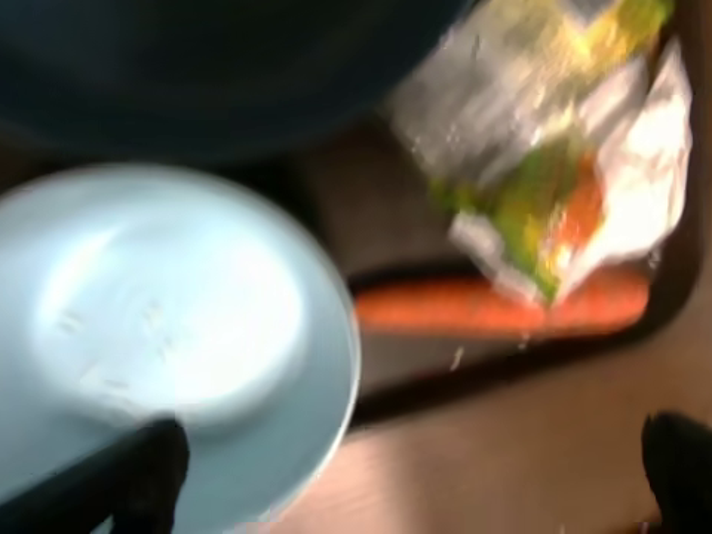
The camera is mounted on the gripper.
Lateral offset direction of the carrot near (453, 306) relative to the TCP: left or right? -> right
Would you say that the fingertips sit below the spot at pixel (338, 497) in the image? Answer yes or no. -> no
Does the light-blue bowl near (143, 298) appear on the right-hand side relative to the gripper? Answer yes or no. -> no
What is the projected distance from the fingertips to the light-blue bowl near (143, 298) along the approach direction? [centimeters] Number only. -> 7.6
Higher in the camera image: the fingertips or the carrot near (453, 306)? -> the carrot near (453, 306)
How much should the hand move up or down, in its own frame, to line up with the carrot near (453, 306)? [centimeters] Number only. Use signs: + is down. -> 2.6
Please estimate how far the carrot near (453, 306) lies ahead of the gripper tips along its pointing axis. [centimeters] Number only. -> 9.5
